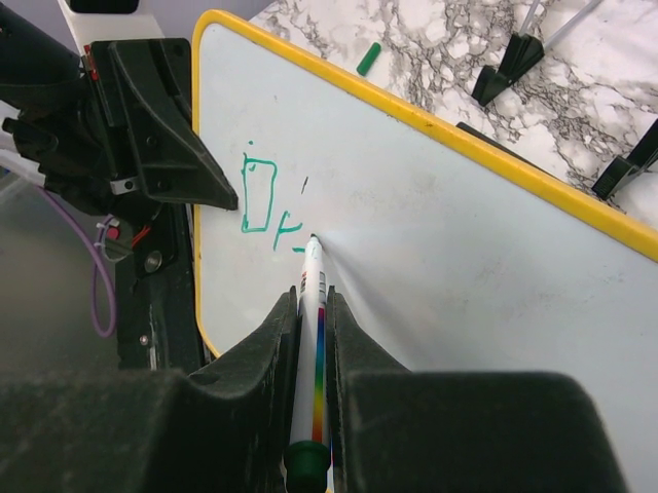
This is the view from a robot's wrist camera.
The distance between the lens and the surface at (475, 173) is 13 centimeters.
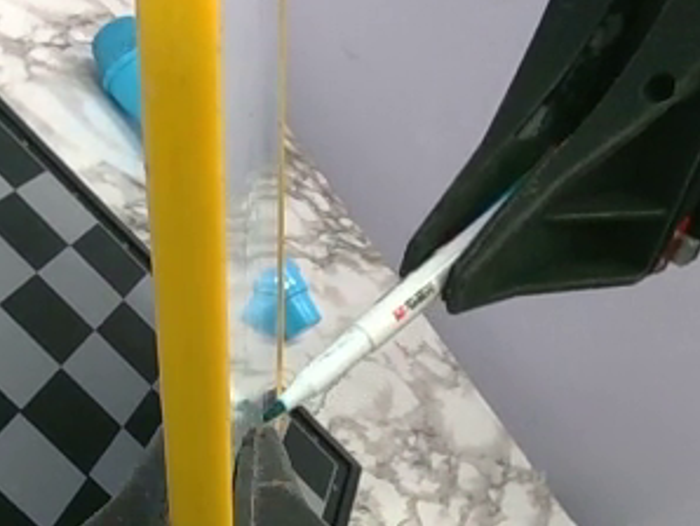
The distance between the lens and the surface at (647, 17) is 27 centimeters.
